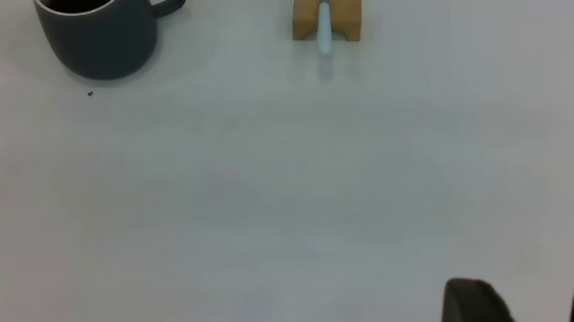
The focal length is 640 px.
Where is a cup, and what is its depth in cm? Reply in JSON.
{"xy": [99, 25], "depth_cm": 52.5}
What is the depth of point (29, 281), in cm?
49.6
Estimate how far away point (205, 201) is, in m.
0.52
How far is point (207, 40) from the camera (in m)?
0.60
